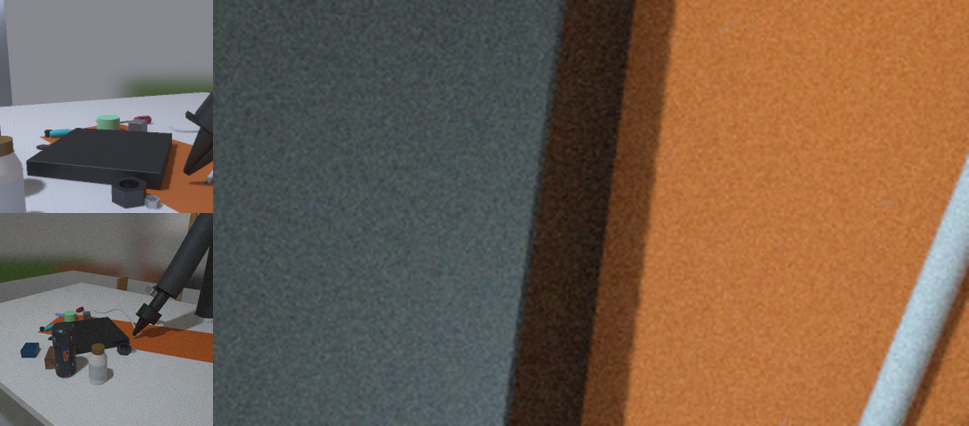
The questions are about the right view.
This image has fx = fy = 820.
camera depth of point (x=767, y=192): 15.4 centimeters
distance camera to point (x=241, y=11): 22.9 centimeters
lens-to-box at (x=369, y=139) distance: 18.9 centimeters
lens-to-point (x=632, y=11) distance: 17.6 centimeters
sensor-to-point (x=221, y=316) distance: 21.8 centimeters
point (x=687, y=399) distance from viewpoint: 16.0 centimeters
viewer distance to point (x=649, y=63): 17.3 centimeters
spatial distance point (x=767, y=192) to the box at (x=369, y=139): 9.2 centimeters
